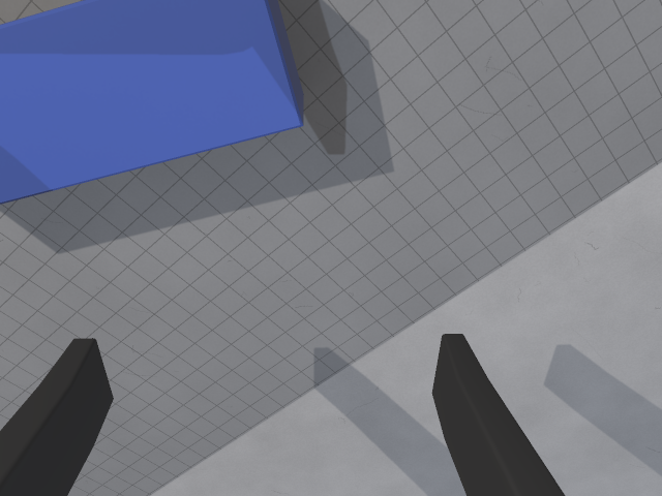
Does the block lie left or right of the jaws? Tell me briefly. -> Left.
Depth of the block from the viewer? Tell me briefly. -> Roughly 132 mm.
fingertips to the surface at (409, 144), forward component along the gripper's pointing direction only? Tell me briefly. -> Approx. 68 mm.
Please estimate the fingertips' distance from the surface at (241, 238). Tell me briefly. -> Roughly 69 mm.
What forward distance along the tool axis separates the fingertips from the surface at (114, 173)? Tell me briefly. -> 34 mm.
How much lateral travel brings the tool tip in line with the surface at (409, 144)? Tell me briefly. -> Maybe 45 mm to the right.
